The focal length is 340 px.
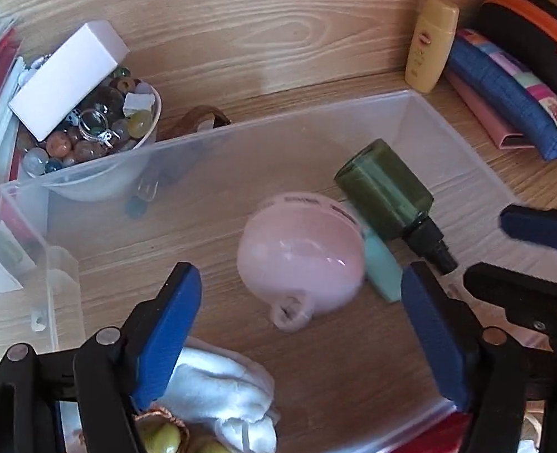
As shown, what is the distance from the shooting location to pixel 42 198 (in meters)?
0.15

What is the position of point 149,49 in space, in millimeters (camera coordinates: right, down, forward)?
(-104, -134, 229)

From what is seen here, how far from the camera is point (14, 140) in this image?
16.3cm

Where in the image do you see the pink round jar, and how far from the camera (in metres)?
(302, 259), 0.141 metres

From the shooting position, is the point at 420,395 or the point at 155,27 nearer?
the point at 420,395

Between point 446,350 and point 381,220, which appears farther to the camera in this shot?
point 381,220

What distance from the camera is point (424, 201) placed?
0.19 meters

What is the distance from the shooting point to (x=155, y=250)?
0.21m

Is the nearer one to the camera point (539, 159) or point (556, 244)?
point (556, 244)

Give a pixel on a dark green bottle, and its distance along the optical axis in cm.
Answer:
(385, 190), 19.1 cm

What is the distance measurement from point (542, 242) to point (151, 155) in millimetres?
189

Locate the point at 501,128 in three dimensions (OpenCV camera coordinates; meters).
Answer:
(0.211, -0.087, 0.265)

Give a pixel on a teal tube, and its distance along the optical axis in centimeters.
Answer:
(382, 268), 19.2 centimeters

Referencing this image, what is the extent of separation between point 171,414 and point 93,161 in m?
0.12

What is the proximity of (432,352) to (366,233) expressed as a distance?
12.2 centimetres

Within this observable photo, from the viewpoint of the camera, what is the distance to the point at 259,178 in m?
0.21

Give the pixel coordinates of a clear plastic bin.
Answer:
(23, 209)

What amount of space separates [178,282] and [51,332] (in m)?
0.11

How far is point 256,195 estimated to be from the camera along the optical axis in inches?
9.10

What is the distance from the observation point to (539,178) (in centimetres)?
25.6

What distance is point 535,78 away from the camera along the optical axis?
0.24m

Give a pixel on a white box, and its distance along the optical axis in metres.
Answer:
(68, 81), 0.157 metres
